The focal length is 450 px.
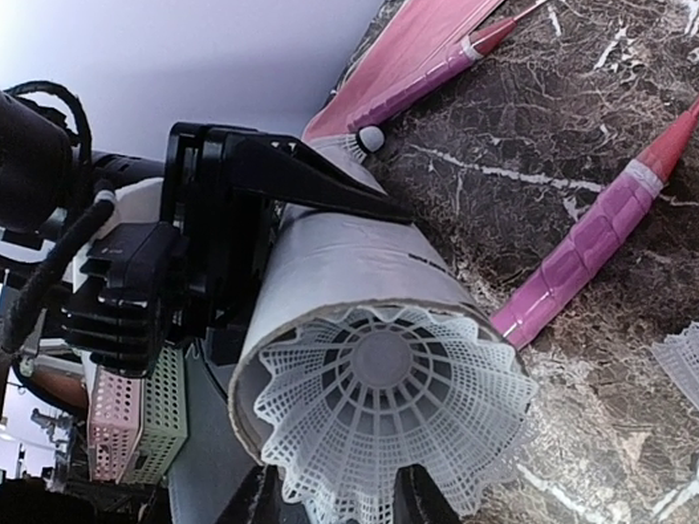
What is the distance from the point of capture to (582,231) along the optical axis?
0.726 ft

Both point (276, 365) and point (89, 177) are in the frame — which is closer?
point (276, 365)

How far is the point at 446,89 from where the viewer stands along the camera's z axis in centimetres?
40.0

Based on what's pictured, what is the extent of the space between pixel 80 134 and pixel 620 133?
0.302m

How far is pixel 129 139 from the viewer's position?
0.615m

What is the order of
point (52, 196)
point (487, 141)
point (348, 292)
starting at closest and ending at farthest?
point (348, 292) < point (52, 196) < point (487, 141)

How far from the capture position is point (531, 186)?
28.9cm

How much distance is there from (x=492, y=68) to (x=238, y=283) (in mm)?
287

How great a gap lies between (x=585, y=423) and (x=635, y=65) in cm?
22.1

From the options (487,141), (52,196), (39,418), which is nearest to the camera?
(52,196)

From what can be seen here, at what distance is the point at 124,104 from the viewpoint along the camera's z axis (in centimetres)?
58.3

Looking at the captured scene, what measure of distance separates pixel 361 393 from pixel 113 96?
627 mm

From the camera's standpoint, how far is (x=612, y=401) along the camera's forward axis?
0.200 metres

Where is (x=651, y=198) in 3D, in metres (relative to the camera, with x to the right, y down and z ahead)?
(0.159, -0.032, 0.201)

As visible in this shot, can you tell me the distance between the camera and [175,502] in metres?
0.642

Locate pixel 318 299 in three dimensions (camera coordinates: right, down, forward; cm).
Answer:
(-0.6, 0.8, 9.6)

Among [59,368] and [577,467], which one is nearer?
[577,467]

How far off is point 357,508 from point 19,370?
1.397m

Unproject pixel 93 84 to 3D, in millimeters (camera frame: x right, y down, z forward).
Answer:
(-369, -256, 551)

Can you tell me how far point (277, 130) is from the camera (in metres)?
0.688

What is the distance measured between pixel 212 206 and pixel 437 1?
1.332ft

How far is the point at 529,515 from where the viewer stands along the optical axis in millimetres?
212

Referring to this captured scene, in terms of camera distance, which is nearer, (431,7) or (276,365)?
(276,365)
